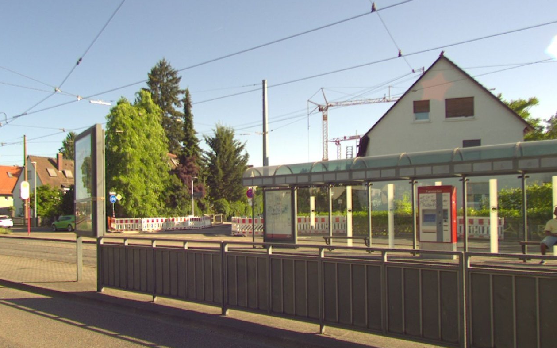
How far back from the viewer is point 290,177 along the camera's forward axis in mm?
14744

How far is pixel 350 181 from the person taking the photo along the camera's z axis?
49.6ft

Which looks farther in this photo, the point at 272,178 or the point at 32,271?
the point at 272,178

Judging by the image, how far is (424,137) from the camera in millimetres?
31528

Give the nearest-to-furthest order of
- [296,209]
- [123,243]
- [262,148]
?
[123,243] < [296,209] < [262,148]

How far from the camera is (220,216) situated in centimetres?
5102

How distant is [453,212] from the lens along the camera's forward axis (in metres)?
12.8

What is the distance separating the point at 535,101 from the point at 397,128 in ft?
84.0

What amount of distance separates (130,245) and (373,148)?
1057 inches

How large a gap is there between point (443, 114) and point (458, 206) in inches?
783

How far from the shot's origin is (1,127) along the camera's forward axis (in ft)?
57.3

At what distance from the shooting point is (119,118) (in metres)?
37.2

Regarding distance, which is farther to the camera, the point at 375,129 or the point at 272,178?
the point at 375,129

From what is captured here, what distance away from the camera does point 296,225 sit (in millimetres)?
16103

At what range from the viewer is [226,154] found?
56.3 meters

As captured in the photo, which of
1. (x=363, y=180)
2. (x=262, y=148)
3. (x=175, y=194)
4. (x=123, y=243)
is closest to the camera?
(x=123, y=243)

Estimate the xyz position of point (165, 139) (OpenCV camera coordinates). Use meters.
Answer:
(-11.21, -3.28, 42.75)

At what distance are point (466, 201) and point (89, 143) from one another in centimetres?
1030

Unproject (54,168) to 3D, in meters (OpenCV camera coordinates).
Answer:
(-33.94, -0.99, 63.43)

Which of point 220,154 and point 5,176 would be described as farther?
point 5,176

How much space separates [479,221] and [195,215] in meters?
29.0

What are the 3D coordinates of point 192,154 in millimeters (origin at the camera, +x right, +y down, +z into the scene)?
(-9538, -2172, 48357)

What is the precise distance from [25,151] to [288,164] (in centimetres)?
4466
